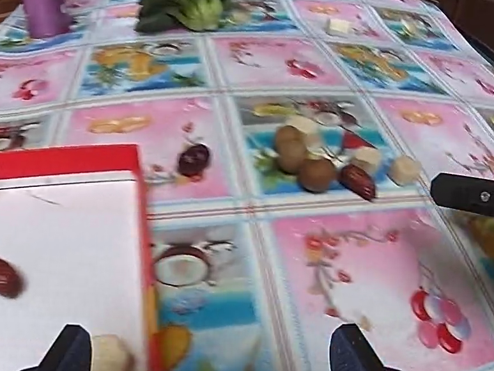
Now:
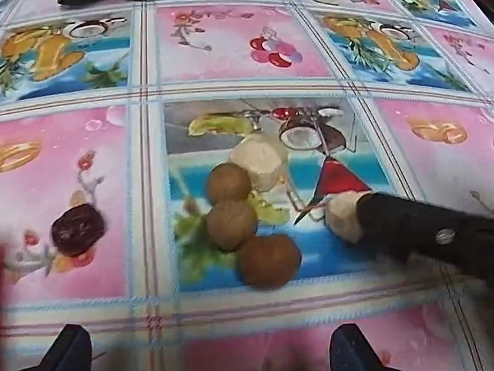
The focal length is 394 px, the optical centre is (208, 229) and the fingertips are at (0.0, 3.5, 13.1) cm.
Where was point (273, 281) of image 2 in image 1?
[321, 184]
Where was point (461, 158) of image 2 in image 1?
[438, 133]
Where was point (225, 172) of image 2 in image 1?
[285, 130]
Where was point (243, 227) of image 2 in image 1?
[300, 156]
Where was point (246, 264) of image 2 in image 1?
[304, 176]
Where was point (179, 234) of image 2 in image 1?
[258, 166]
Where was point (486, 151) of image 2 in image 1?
[457, 130]
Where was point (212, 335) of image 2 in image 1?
[287, 215]
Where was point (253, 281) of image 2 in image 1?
[309, 186]
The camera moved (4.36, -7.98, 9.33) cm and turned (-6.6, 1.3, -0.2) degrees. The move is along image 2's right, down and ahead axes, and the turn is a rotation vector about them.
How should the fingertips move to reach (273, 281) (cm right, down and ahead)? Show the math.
In image 1: (321, 184)
Lens distortion: small
Corrected for the turn = (321, 184) rotated by (6.6, -1.3, 0.2) degrees = (314, 138)
Parallax in y = 138 − 281 = -143 px
Pixels from centre = 138 − 229 = -91 px
Depth = (focal length × move down − pixels from centre × move ahead) ÷ parallax = (394 × (-7.98) − (-91) × 9.33) ÷ (-143) = (-3144.12 − (-849.03)) ÷ (-143) = -2295.09 ÷ (-143) = 16.0 cm
Right of the camera = (x − centre x) × depth ÷ focal length = (273 − 208) × 16.0 ÷ 394 = 2.6 cm
Down from the camera = (y − centre y) × depth ÷ focal length = (281 − 229) × 16.0 ÷ 394 = 2.1 cm
Offset = (right, down, depth) − fingertips = (2.6, 2.1, 16.0) − (0.0, 3.5, 13.1) = (2.6, -1.4, 2.9) cm
Between the fingers? no
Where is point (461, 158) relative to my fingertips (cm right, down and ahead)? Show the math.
In image 1: (438, 133)
Lens distortion: too large to triangulate
Estimated depth ≈ 22.3 cm
Right of the camera ≈ 17.0 cm
Down from the camera ≈ -4.8 cm
Offset = (right, down, depth) − fingertips = (17.0, -4.8, 22.3) − (0.0, 3.5, 13.1) = (17.0, -8.3, 9.2) cm
Between the fingers? no
